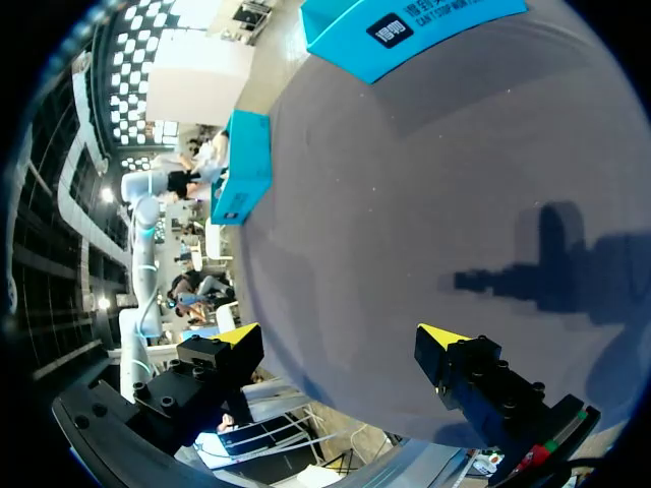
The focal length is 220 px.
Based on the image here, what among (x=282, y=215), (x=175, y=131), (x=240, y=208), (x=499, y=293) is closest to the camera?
(x=499, y=293)

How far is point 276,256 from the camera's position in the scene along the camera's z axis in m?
0.59

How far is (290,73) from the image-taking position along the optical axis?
230.3 centimetres

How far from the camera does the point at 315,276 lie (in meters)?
0.45

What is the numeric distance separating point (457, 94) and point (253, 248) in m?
0.74

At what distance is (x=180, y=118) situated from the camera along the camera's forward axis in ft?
13.21

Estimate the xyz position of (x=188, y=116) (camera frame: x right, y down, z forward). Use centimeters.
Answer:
(-440.0, -389.4, 414.0)

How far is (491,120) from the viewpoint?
17.3cm

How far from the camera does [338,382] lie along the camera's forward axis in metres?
0.41

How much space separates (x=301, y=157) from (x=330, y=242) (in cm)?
23.1

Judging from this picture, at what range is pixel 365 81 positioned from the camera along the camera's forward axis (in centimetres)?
29.5

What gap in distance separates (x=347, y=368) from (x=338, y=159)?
41.3 cm

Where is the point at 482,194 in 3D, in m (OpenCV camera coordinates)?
(0.164, -0.063, 0.200)

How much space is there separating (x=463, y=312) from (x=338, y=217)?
26.3cm

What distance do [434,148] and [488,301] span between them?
20.2 cm

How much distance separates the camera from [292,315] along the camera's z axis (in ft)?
1.77

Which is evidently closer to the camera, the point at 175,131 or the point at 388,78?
the point at 388,78

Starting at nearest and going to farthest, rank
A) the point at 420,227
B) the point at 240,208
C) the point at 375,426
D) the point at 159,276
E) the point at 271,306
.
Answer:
the point at 420,227 → the point at 375,426 → the point at 271,306 → the point at 240,208 → the point at 159,276

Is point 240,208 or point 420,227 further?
point 240,208

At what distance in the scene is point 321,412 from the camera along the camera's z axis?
1.91 meters

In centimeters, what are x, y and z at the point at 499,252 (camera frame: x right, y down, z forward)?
(17.8, 0.3, 18.9)

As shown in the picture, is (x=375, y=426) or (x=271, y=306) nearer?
(x=375, y=426)

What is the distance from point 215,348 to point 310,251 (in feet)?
1.27
